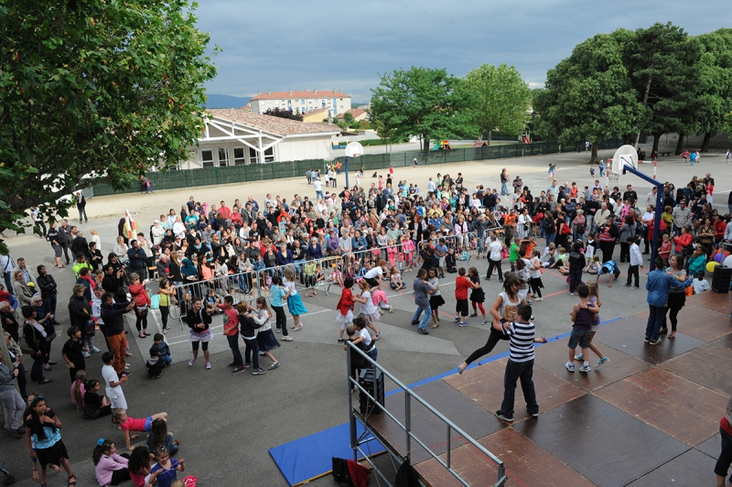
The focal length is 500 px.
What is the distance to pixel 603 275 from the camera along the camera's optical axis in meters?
15.4

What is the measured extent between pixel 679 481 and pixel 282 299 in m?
8.50

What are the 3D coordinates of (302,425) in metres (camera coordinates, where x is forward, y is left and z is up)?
(8.73, 1.11, -3.17)

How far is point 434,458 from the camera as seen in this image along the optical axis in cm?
622

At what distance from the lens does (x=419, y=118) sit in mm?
50344

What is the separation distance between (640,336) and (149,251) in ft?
48.4

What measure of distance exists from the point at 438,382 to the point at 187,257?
32.8ft

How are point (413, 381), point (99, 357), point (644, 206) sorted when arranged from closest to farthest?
point (413, 381)
point (99, 357)
point (644, 206)

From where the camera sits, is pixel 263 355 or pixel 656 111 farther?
pixel 656 111

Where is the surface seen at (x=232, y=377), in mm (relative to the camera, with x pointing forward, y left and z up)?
(10430, 2779, -2798)

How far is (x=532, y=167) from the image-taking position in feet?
150

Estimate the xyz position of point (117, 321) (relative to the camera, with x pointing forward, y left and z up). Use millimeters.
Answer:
(10344, 5142, -1619)

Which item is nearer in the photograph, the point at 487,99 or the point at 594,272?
the point at 594,272

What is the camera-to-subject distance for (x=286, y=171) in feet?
138

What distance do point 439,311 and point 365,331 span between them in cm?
486

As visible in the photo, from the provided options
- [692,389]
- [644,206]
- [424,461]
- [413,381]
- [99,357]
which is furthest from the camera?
[644,206]

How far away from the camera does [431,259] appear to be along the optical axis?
14422 mm

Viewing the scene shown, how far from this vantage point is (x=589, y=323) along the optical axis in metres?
7.90

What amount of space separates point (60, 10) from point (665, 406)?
449 inches

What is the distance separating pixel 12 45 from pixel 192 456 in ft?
24.7

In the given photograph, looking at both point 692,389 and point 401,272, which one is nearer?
point 692,389

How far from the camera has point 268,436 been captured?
8.47 meters

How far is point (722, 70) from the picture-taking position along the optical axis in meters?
43.7
